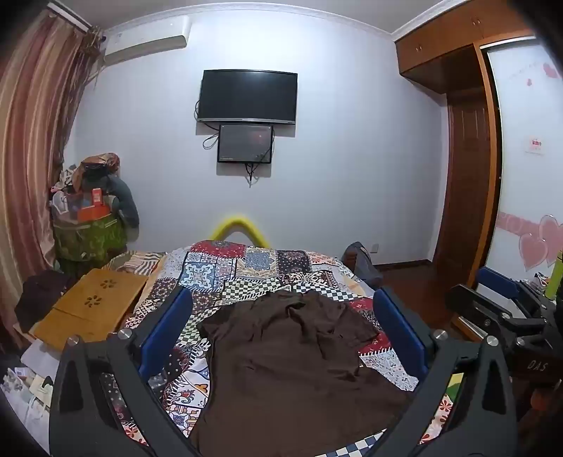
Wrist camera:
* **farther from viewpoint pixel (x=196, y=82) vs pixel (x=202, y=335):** pixel (x=196, y=82)
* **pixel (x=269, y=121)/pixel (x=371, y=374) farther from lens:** pixel (x=269, y=121)
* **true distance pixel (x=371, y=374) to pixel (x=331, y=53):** 208 cm
